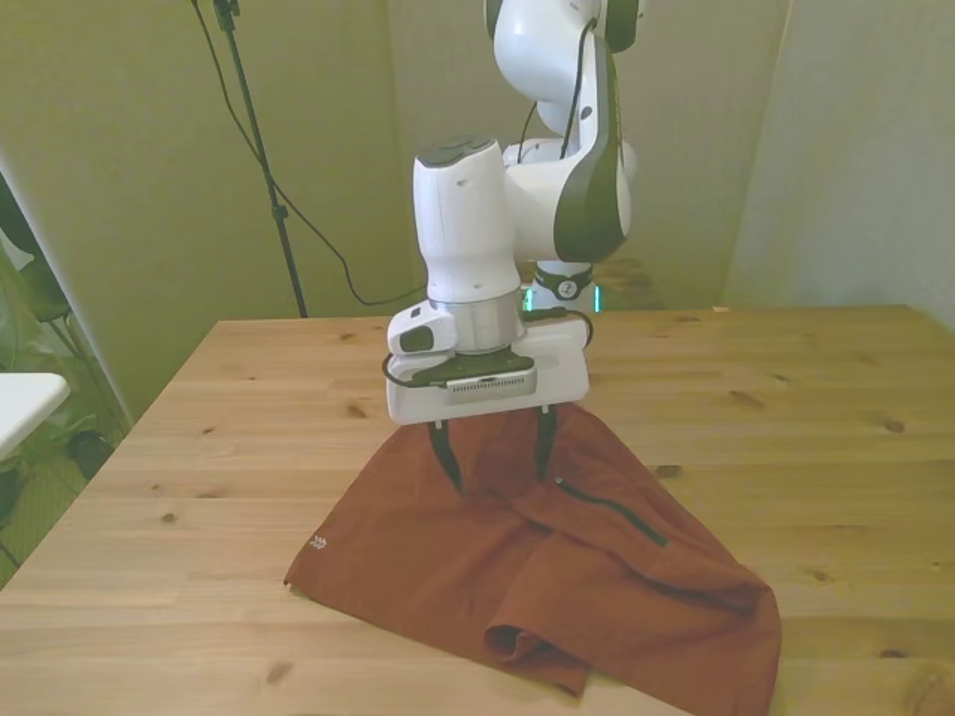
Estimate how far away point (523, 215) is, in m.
0.54
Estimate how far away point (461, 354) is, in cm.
55.6
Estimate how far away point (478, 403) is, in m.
0.57
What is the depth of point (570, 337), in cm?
55.3
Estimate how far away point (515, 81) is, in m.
0.66
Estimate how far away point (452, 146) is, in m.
0.49
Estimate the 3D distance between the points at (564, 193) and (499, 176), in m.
0.07
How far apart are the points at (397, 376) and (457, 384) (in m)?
0.06
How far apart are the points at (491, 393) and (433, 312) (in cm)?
10.2
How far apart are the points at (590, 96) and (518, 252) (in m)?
0.17
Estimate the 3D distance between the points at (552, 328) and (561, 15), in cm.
33.2
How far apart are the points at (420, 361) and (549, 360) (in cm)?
12.6
